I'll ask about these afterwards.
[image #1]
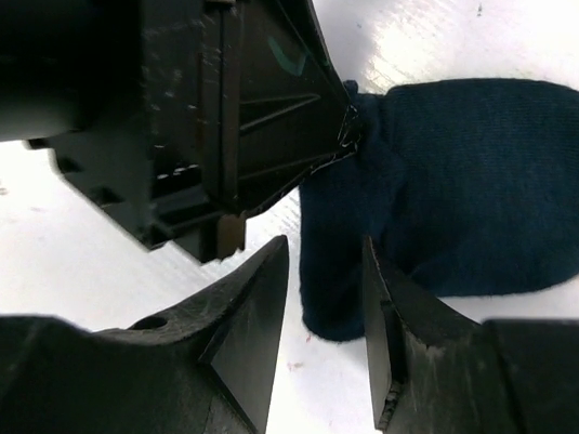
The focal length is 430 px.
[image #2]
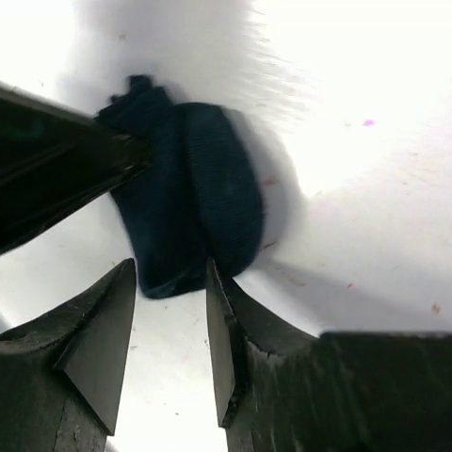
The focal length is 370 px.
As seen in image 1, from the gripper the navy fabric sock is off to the right.
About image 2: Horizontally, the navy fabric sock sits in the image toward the left.
